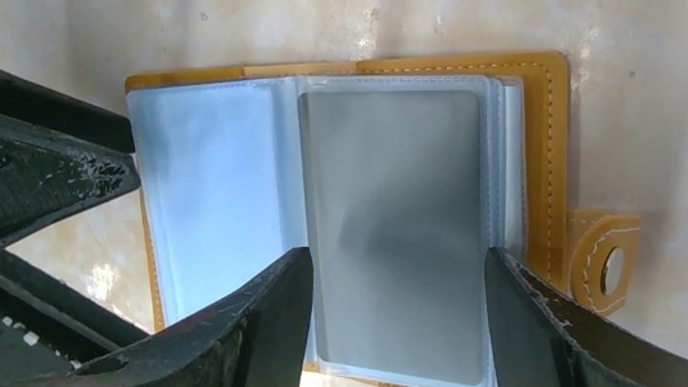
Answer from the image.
finger-to-grey rectangle seen at (387, 141) gap	3.3 cm
